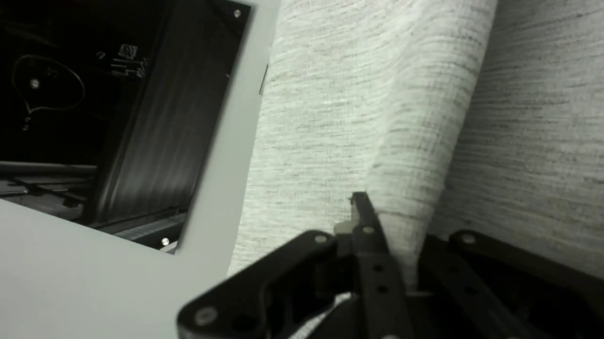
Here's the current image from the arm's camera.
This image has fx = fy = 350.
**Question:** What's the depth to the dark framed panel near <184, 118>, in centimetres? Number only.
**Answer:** 115

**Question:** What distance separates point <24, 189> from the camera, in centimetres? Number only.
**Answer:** 121

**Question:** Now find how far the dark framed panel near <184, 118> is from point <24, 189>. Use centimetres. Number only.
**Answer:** 63

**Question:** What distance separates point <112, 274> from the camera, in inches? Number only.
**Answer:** 42

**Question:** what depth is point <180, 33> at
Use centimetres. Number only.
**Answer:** 115

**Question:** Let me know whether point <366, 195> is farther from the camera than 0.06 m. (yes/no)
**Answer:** yes

